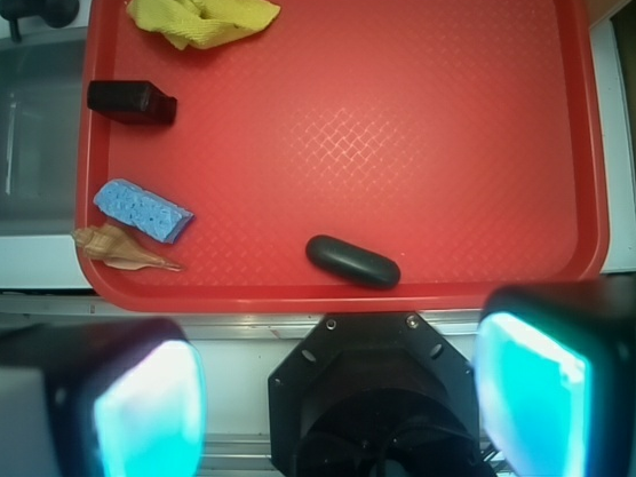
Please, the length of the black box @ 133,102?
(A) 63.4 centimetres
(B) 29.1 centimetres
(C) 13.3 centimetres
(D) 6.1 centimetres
D
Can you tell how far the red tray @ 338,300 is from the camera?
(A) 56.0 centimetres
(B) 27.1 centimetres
B
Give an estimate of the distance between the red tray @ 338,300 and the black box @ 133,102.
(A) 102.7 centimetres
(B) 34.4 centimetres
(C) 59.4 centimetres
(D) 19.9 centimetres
D
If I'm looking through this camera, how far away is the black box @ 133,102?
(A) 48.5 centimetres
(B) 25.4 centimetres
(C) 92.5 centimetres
B
